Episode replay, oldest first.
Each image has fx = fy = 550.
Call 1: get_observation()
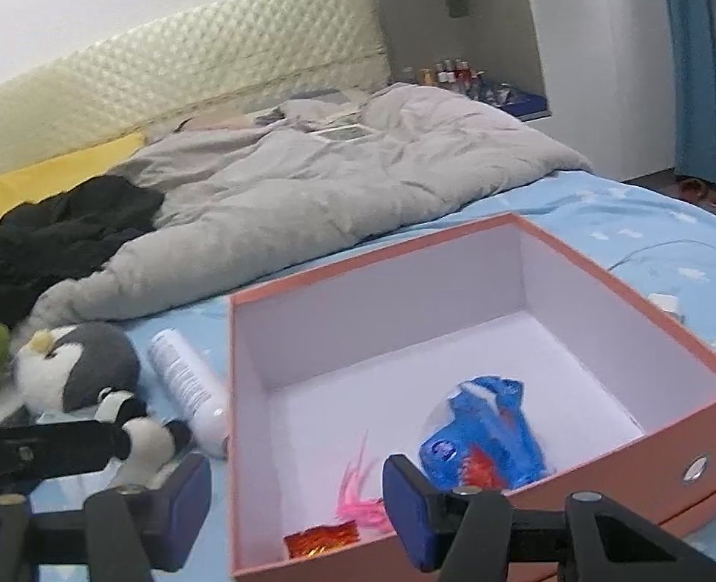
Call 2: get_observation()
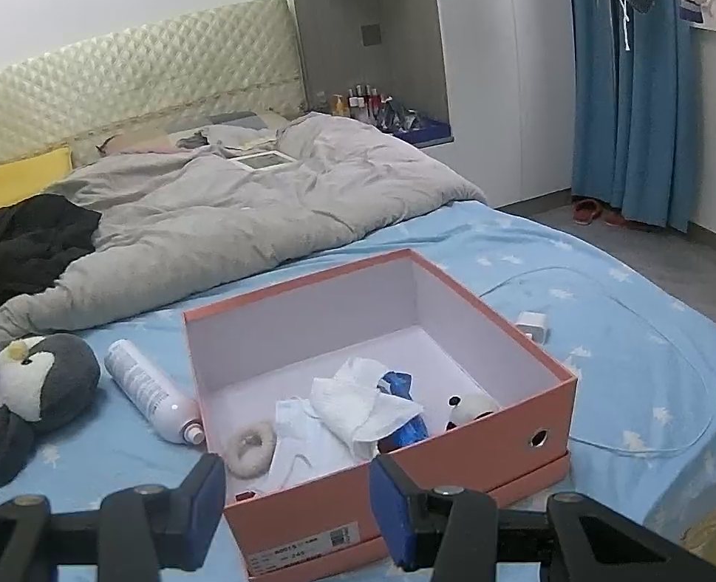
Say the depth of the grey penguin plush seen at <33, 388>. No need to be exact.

In camera coordinates, the grey penguin plush seen at <33, 388> has a depth of 58 centimeters.

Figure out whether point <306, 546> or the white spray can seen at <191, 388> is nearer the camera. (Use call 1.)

Between the white spray can seen at <191, 388> and point <306, 546>, the one closer to the camera is point <306, 546>.

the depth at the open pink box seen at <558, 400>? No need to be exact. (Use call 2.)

The open pink box seen at <558, 400> lies at roughly 43 centimeters from the camera.

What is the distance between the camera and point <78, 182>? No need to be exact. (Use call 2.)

The distance from the camera to point <78, 182> is 119 centimeters.

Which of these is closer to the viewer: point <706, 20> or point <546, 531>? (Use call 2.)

Of point <706, 20> and point <546, 531>, the lower depth value goes to point <546, 531>.

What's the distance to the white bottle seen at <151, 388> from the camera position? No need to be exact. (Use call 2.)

The distance between the camera and the white bottle seen at <151, 388> comes out to 62 centimeters.

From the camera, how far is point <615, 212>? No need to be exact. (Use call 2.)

Measured from the camera, point <615, 212> is 242 centimeters away.

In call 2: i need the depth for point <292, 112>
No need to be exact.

The depth of point <292, 112> is 218 centimeters.

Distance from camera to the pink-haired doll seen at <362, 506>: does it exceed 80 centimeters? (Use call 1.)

No

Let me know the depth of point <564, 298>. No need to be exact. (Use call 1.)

Point <564, 298> sits 49 centimeters from the camera.

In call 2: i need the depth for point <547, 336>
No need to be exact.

Point <547, 336> sits 70 centimeters from the camera.

